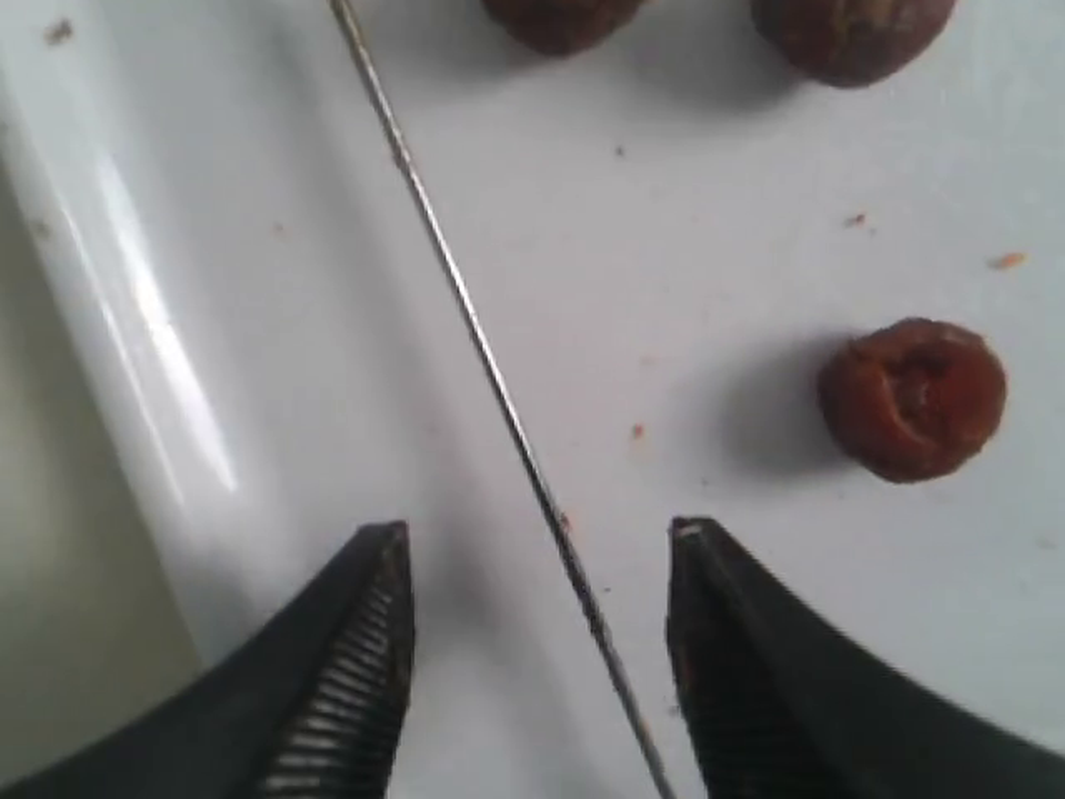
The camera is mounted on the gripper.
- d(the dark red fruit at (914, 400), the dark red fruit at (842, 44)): 2.2 in
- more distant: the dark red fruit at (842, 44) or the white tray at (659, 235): the white tray
